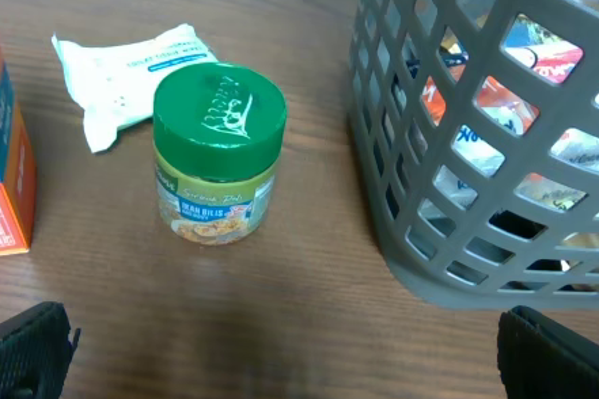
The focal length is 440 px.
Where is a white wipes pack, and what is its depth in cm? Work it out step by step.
Location: (113, 75)
Edges: (71, 95), (205, 45)
Apparent span = √((205 - 71)² + (95 - 45)²) = 143 px
Actual span ≈ 10.3 cm
Distance = focal length × actual span / apparent span = 440 × 10.3 / 143 = 31.7 cm
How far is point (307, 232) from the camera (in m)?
0.274
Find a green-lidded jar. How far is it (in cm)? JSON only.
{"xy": [219, 103], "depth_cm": 21.5}
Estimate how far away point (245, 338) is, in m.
0.223
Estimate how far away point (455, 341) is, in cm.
24.1
